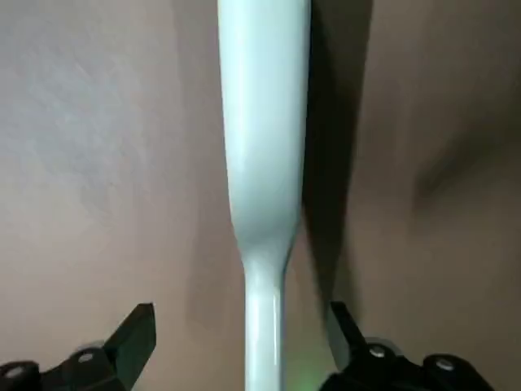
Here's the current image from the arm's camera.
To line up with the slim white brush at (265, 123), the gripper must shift right.
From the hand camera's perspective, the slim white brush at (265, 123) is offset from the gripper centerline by 8.8 cm up.
